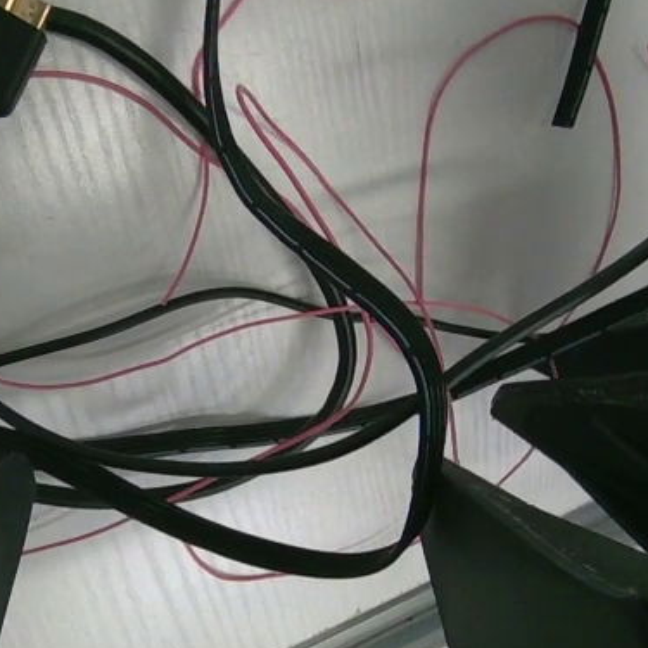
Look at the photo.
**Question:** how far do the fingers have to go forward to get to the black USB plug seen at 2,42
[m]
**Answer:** 0.065 meters along the approach axis.

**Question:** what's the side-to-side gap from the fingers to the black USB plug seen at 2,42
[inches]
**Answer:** Best guess: 1.8 inches to the left.

